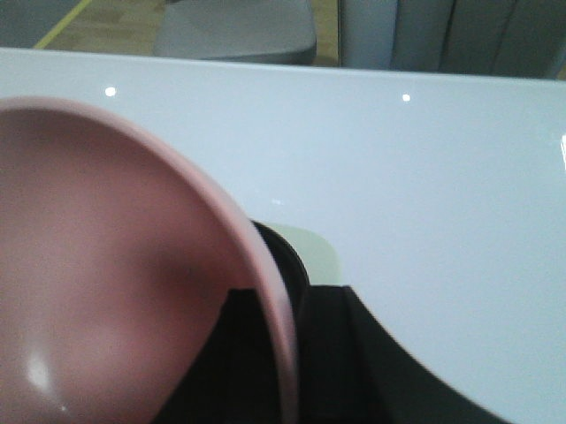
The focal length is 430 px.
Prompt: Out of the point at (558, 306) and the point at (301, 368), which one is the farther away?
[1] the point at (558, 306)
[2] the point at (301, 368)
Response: [1]

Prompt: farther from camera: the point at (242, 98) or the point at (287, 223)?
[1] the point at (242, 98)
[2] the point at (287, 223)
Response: [1]

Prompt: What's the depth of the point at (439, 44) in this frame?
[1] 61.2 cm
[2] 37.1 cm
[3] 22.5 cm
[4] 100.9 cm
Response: [4]

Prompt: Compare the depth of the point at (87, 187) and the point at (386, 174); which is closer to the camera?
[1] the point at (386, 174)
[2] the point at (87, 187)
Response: [2]

